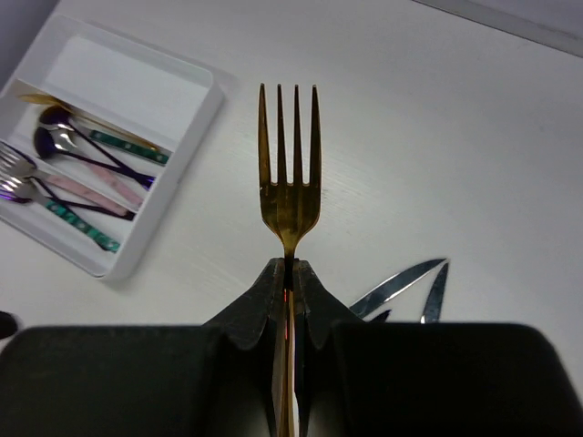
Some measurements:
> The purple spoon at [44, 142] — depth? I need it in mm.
around 454 mm
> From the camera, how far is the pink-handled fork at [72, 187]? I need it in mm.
around 439 mm
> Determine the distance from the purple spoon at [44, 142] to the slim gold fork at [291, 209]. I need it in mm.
around 454 mm
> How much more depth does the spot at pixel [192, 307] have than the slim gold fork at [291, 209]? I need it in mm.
around 260 mm
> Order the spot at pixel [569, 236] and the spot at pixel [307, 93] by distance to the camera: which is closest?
the spot at pixel [569, 236]
